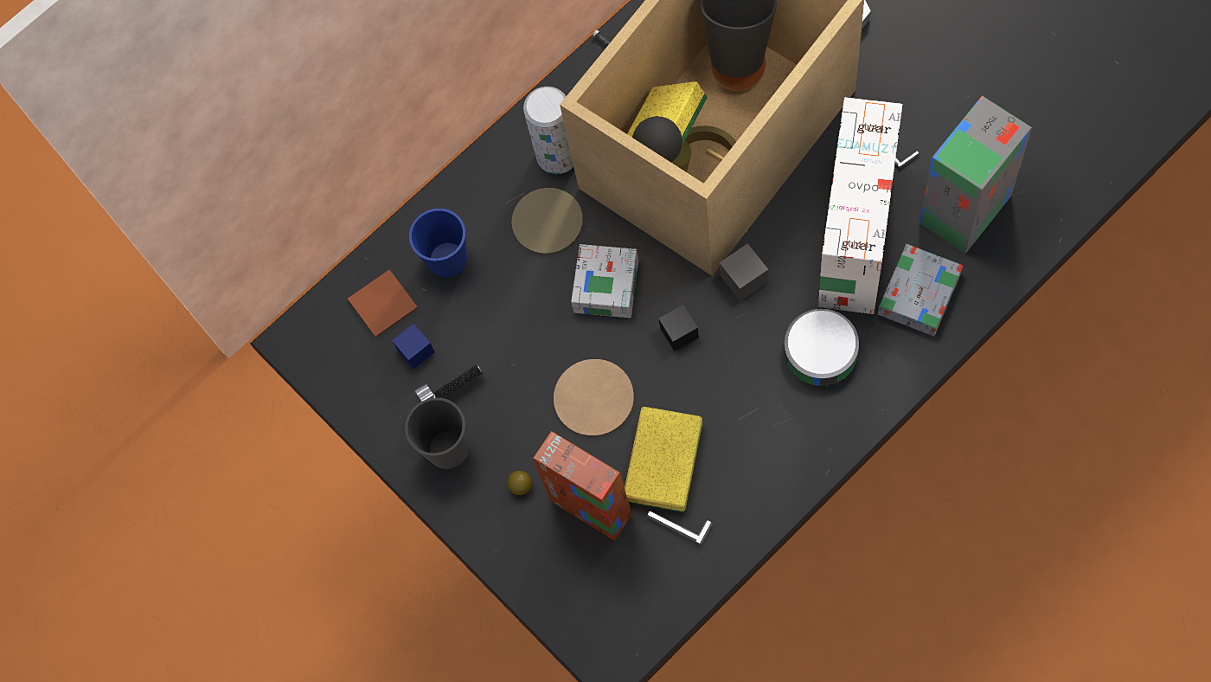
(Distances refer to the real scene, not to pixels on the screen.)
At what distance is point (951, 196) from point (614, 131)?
38.8cm

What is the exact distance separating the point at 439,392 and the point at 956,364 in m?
0.598

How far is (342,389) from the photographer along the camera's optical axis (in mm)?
2148

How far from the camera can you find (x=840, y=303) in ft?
6.925

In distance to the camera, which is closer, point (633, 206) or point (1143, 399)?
point (633, 206)

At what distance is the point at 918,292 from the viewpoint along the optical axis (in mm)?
2100

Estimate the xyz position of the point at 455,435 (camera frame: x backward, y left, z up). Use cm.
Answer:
(-211.3, 17.4, -11.0)

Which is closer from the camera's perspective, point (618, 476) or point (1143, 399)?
point (618, 476)

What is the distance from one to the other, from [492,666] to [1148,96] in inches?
47.65

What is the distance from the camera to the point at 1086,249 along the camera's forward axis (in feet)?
9.152

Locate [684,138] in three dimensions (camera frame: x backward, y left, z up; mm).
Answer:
(-2101, -91, 233)

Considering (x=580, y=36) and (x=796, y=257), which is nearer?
(x=796, y=257)

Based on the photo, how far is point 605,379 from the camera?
212.1 centimetres

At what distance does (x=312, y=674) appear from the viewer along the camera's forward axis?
2662mm

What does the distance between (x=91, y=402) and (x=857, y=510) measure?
47.06 inches

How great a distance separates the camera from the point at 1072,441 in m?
2.688

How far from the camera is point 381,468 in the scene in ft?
6.926
